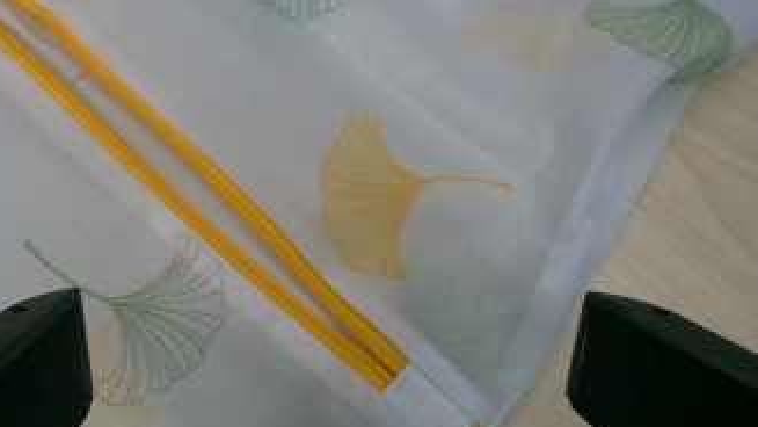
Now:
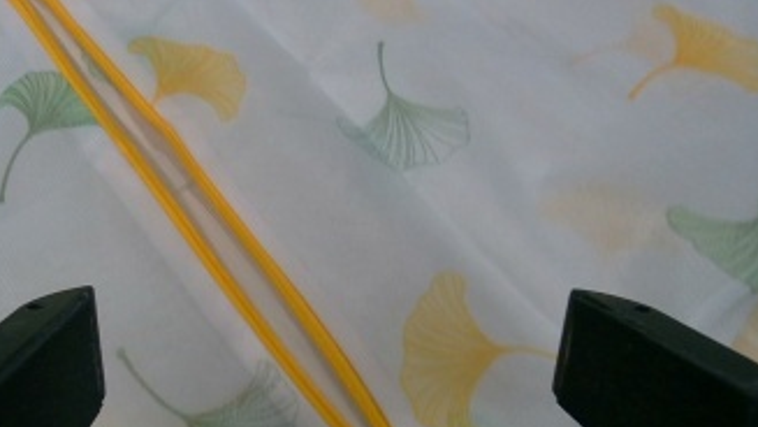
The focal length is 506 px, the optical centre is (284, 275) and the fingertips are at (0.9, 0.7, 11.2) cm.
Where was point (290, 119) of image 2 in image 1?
out of view
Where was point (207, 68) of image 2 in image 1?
out of view
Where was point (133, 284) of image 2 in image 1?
[36, 179]
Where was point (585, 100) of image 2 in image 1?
out of view
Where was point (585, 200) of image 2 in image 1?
[500, 17]
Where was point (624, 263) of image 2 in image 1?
[545, 74]
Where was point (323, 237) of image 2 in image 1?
[229, 102]
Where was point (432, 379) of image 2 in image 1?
[357, 222]
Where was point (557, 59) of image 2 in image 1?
out of view
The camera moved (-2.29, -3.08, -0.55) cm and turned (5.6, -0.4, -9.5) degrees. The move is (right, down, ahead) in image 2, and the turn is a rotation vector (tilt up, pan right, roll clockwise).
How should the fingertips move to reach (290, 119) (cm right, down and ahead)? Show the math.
Same point in image 1: out of view, so can't triangulate
Depth ≈ 19.8 cm
Right of the camera = (x - centre x) × depth / focal length = (290 - 284) × 19.8 / 506 = 0.2 cm
Down from the camera = (y - centre y) × depth / focal length = (119 - 275) × 19.8 / 506 = -6.1 cm
From the fingertips = (right, down, depth) - fingertips = (0.2, -6.1, 19.8) - (0.9, 0.7, 11.2) = (-0.7, -6.8, 8.6) cm
Between the fingers? no
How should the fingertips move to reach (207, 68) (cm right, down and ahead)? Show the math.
Same point in image 1: out of view, so can't triangulate
Depth ≈ 20.3 cm
Right of the camera = (x - centre x) × depth / focal length = (207 - 284) × 20.3 / 506 = -3.1 cm
Down from the camera = (y - centre y) × depth / focal length = (68 - 275) × 20.3 / 506 = -8.3 cm
From the fingertips = (right, down, depth) - fingertips = (-3.1, -8.3, 20.3) - (0.9, 0.7, 11.2) = (-4.0, -9.0, 9.1) cm
Between the fingers? no
